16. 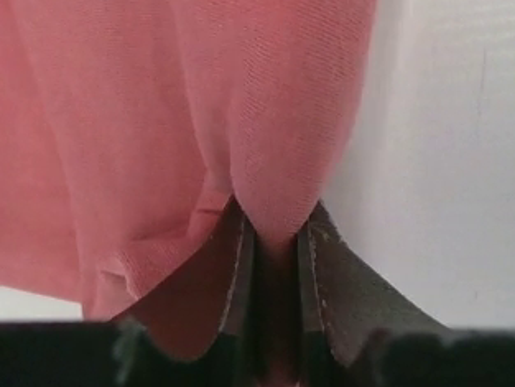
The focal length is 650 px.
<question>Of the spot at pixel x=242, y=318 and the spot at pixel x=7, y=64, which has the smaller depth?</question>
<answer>the spot at pixel x=242, y=318</answer>
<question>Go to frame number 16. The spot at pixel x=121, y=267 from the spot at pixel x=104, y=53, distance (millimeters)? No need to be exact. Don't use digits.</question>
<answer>fifty-four millimetres</answer>
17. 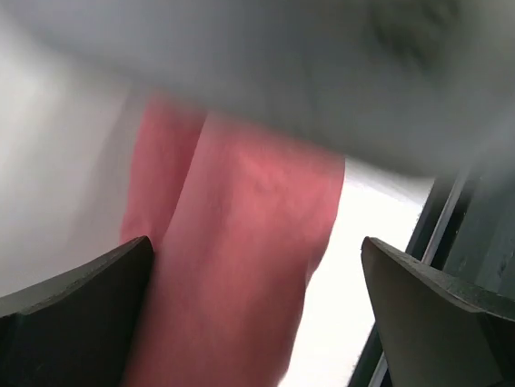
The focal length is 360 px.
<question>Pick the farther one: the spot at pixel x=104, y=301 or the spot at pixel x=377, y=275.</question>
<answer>the spot at pixel x=377, y=275</answer>
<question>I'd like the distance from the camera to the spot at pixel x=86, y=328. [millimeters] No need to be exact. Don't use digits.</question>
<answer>ninety-five millimetres</answer>
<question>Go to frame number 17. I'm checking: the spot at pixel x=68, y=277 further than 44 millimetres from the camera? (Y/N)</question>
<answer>Y</answer>
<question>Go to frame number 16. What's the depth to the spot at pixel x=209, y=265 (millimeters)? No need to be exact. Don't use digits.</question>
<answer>one hundred two millimetres</answer>
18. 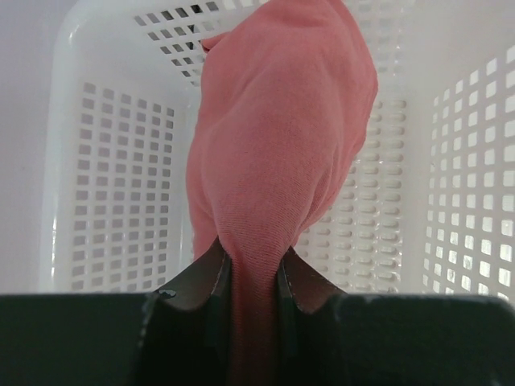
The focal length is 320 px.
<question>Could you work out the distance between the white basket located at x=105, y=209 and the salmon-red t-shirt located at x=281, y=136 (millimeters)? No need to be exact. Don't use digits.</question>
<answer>one hundred sixty-five millimetres</answer>
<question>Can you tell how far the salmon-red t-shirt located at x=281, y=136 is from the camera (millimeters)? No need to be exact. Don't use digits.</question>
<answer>one hundred eighteen millimetres</answer>
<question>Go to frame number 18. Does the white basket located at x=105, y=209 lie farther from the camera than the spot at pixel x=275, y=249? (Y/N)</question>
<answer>Y</answer>
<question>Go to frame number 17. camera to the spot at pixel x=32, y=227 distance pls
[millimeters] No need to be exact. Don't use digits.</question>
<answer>one hundred sixty-four millimetres</answer>
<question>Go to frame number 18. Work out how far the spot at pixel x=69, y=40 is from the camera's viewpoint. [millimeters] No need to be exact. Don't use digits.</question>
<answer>one hundred ninety-one millimetres</answer>
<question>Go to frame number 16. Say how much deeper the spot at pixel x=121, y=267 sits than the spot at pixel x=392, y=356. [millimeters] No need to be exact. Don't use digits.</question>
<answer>one hundred thirty-five millimetres</answer>
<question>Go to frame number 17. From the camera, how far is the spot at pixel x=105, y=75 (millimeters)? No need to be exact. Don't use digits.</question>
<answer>one hundred seventy-two millimetres</answer>
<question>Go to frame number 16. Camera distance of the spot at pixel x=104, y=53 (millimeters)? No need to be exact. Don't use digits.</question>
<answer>one hundred fifty-four millimetres</answer>
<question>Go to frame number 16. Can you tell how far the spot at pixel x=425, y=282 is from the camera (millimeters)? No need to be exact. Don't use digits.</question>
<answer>one hundred sixty-nine millimetres</answer>
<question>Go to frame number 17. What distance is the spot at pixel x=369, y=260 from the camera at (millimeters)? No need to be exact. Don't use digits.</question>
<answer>one hundred thirty-nine millimetres</answer>
